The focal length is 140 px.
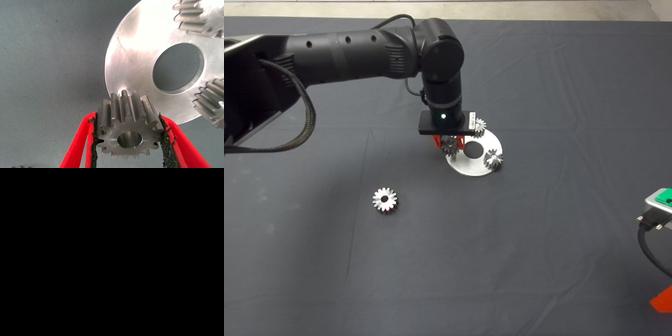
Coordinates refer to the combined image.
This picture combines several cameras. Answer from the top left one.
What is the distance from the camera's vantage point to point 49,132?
0.16 meters

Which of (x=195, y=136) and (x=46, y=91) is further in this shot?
(x=195, y=136)

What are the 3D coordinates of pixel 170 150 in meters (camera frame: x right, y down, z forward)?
(0.030, 0.035, 0.072)

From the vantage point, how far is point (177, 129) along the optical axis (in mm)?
76

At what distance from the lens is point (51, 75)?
4.98 inches

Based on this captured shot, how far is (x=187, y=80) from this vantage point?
144mm

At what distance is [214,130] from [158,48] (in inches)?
6.02

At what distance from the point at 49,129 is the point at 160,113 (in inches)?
5.04

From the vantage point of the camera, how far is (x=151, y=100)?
143 millimetres

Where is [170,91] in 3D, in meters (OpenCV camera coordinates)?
(0.060, 0.006, 0.146)

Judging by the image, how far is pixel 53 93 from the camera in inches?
5.31

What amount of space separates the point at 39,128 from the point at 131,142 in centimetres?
11.6

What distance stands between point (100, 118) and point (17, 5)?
0.337 feet

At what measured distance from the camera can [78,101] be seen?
142mm

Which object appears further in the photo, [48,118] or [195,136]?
[195,136]

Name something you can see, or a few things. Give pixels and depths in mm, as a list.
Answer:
- short pin (125,92): 93 mm
- smaller gear (127,130): 78 mm
- round silvery plate (140,56): 120 mm

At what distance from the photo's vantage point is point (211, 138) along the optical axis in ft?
0.64

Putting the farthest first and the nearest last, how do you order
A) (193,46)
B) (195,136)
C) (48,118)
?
(195,136), (48,118), (193,46)
